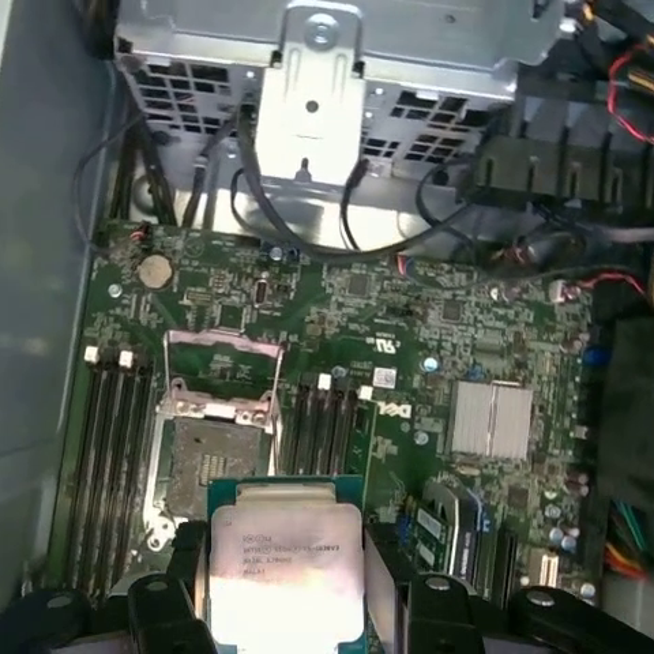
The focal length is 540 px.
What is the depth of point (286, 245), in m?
0.330
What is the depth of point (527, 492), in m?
0.318
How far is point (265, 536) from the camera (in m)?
0.152
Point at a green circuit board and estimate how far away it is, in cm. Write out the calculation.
Position in the image: (382, 330)
Opposite edges: (69, 410), (575, 408)
Span in the image = sqrt((575 - 69)**2 + (410 - 408)**2) = 506 px
Real span ~ 30.3 cm
Depth = focal length * real span / span in the image = 540 * 30.3 / 506 = 32.3 cm
